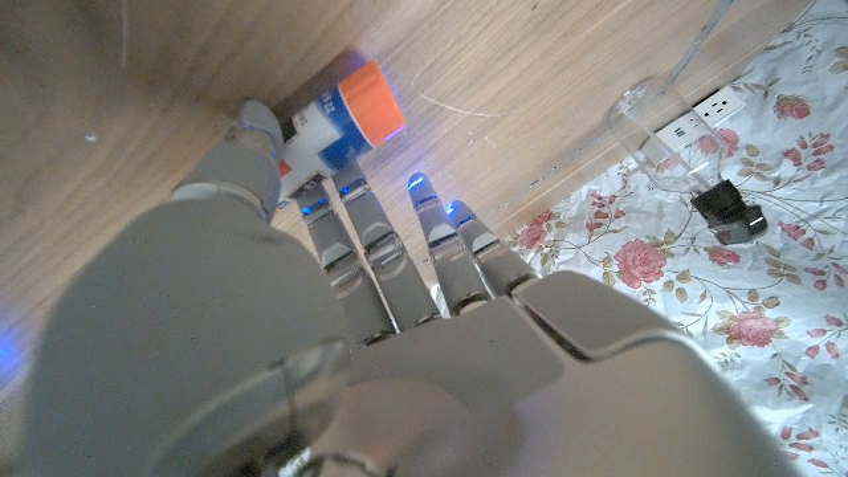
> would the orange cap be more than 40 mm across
no
